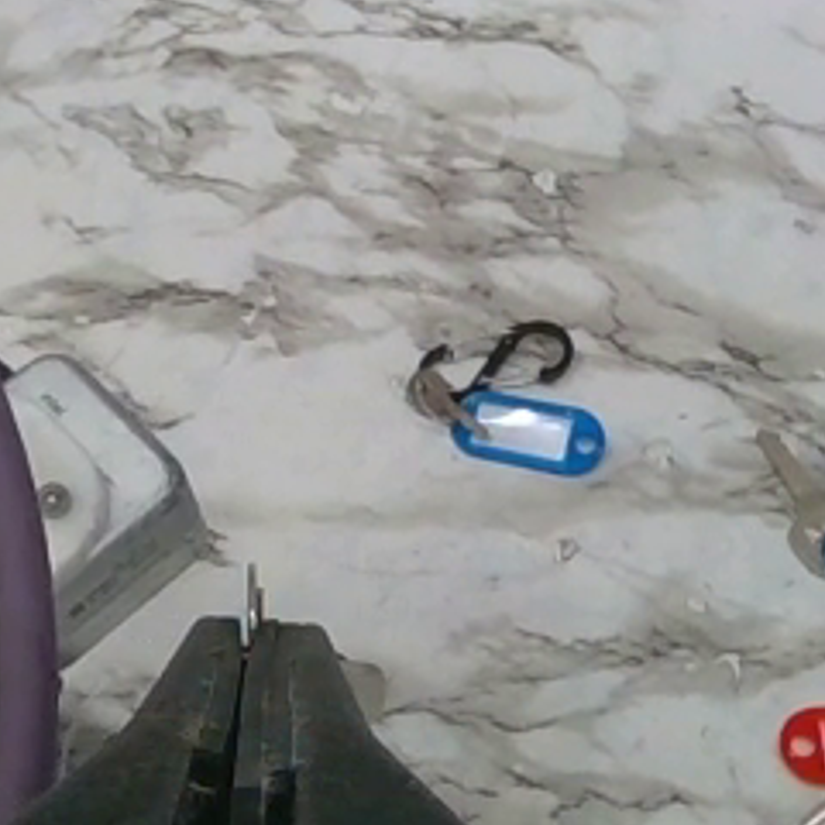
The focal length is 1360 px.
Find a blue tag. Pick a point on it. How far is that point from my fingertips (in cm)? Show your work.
Where the fingertips would meet: pixel (253, 647), depth ≈ 14.9 cm
Blue tag: pixel (510, 431), depth ≈ 42.8 cm
Ahead = object depth − fingertip depth = 42.8 − 14.9 = 27.9 cm
Right of the fingertips ≈ 6.8 cm
Down from the fingertips ≈ -3.4 cm
Distance = √(ahead² + right² + down²) = √(27.9² + 6.8² + (-3.4)²) = 28.9 cm
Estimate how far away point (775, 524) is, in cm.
40.4
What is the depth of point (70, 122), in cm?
53.1
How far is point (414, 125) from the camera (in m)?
0.509
